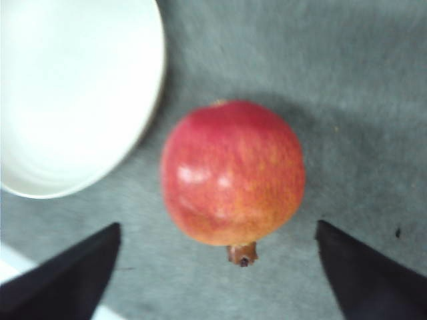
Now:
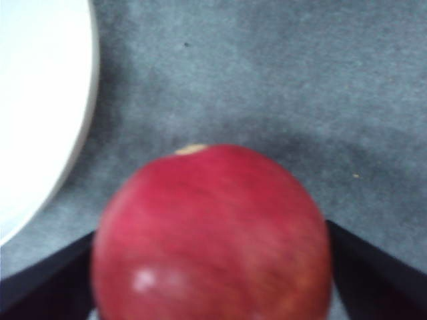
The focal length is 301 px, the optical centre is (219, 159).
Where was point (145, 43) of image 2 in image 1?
[195, 48]
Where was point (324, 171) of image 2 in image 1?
[315, 127]
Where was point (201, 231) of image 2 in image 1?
[221, 130]
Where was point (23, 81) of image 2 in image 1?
[115, 76]
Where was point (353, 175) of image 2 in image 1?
[334, 128]
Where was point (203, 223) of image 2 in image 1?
[222, 127]
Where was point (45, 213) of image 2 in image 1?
[125, 163]
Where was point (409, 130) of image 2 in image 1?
[374, 95]
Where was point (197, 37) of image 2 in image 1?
[228, 42]
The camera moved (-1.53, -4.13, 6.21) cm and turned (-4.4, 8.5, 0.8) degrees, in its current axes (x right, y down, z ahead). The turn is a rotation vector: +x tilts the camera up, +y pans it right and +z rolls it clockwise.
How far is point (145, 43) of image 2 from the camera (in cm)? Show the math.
Same point in image 1: (195, 48)
Lens distortion: small
With the camera's turn undone = (195, 48) rotated by (4.4, -8.5, -0.8) degrees = (146, 18)
Parallax in y = 18 − 43 = -25 px
Pixels from centre = 18 − 159 = -141 px
Depth = (focal length × move down − pixels from centre × move ahead) ÷ parallax = (301 × (-4.13) − (-141) × 6.21) ÷ (-25) = (-1243.13 − (-875.61)) ÷ (-25) = -367.52 ÷ (-25) = 14.7 cm
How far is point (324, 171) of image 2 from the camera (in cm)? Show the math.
Same point in image 1: (315, 127)
Lens distortion: small
With the camera's turn undone = (315, 127) rotated by (4.4, -8.5, -0.8) degrees = (268, 104)
Parallax in y = 104 − 171 = -67 px
Pixels from centre = 104 − 159 = -55 px
Depth = (focal length × move down − pixels from centre × move ahead) ÷ parallax = (301 × (-4.13) − (-55) × 6.21) ÷ (-67) = (-1243.13 − (-341.55)) ÷ (-67) = -901.58 ÷ (-67) = 13.5 cm
